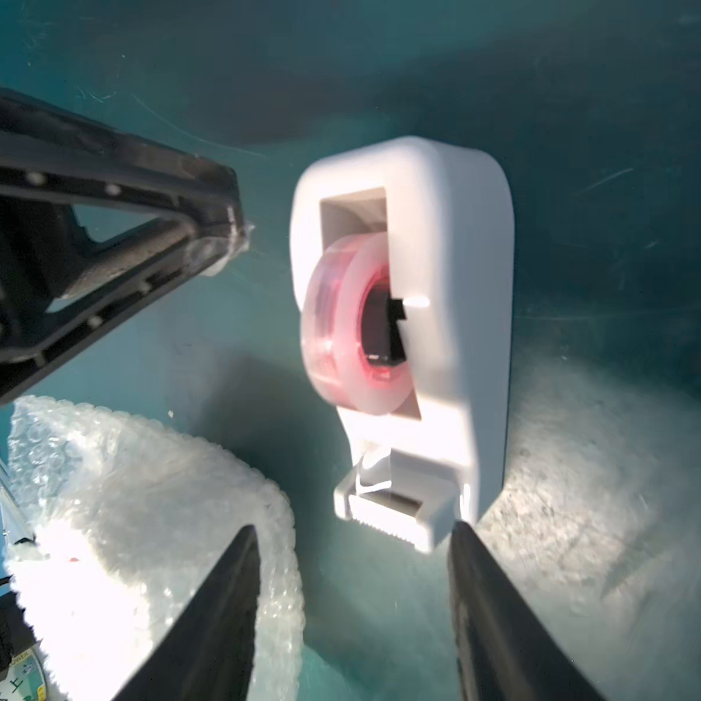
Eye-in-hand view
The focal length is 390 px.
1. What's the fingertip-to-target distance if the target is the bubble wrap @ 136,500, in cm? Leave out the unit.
14.1
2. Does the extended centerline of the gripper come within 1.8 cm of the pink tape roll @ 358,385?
no
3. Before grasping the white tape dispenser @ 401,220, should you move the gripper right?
yes
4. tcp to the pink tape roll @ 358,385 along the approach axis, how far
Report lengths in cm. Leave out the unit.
2.9
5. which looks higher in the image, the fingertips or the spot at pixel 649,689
the fingertips
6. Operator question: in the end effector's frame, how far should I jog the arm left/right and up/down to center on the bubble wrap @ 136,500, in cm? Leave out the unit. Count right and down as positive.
-10.1, 6.3
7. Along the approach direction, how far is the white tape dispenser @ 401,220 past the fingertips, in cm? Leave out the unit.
4.2
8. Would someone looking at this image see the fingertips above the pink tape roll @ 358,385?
no
